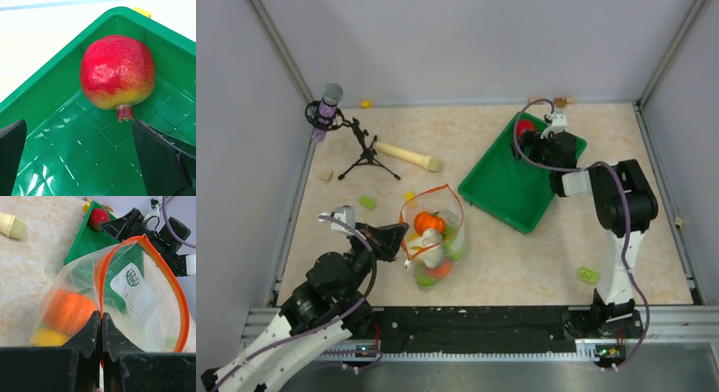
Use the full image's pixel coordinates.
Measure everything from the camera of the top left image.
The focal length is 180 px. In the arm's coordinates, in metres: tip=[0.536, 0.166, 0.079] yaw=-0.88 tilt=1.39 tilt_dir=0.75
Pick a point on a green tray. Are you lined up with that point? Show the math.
Green tray: pixel (33, 102)
Spot straight below the gripper: (95, 140)
Error right in the picture: about -0.057 m
Error up in the picture: about 0.036 m
Picture right, in the arm's axes = (cos(yaw), sin(yaw)) = (cos(-0.88), sin(-0.88)) = (0.637, -0.771)
Picture up, in the arm's axes = (-sin(yaw), cos(yaw)) = (0.771, 0.637)
Move = error right * picture right + error up * picture up = -0.057 * (0.637, -0.771) + 0.036 * (0.771, 0.637) = (-0.009, 0.067) m
Target = tip + move = (0.536, 0.166) + (-0.009, 0.067) = (0.527, 0.233) m
Distance to move = sqrt((-0.009)^2 + 0.067^2) = 0.068 m
Lined up (within 0.02 m)? 0.068 >= 0.02, so no
